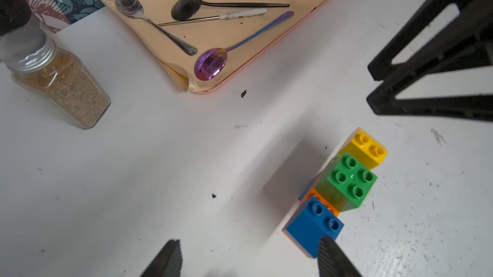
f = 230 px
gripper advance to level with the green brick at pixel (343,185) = 0.083 m.
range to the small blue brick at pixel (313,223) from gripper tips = 0.110 m.
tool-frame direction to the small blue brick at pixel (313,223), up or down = Down.
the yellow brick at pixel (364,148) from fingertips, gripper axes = Right by 0.110 m; down by 0.036 m; forward by 0.119 m.
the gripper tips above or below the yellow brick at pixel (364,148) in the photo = Below.
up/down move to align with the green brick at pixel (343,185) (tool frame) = Down by 0.046 m.
